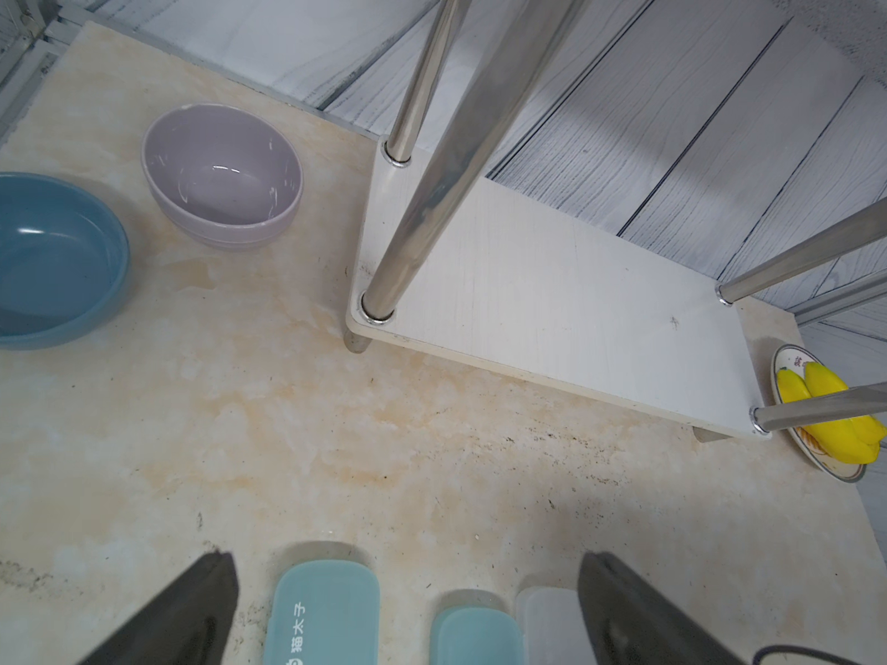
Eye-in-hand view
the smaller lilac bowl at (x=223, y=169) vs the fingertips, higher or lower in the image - higher
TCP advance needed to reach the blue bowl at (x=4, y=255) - 20 cm
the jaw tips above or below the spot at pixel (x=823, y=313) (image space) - below
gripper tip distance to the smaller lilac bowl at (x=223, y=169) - 34 cm
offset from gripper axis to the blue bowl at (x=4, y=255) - 27 cm to the left; 3 cm up
